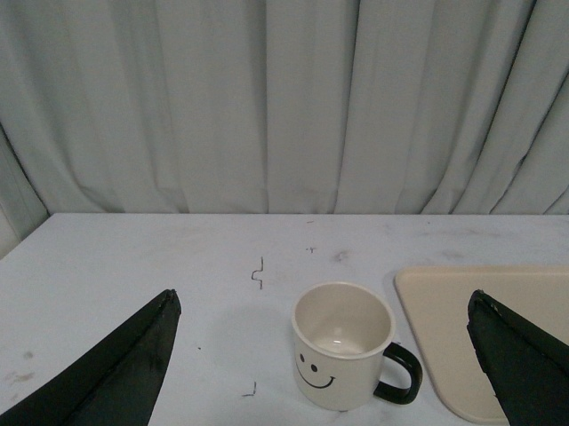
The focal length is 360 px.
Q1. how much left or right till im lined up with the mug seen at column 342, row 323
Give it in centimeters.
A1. right by 5.6 cm

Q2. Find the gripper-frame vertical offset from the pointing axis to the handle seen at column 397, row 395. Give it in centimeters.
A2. down by 23.9 cm

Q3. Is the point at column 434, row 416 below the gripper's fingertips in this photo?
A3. yes

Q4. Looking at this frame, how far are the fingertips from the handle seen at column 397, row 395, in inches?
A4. approximately 11.3 in

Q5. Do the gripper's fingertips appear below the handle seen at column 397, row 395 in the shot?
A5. no

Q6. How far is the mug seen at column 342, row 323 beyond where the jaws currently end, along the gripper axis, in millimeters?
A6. approximately 201 mm

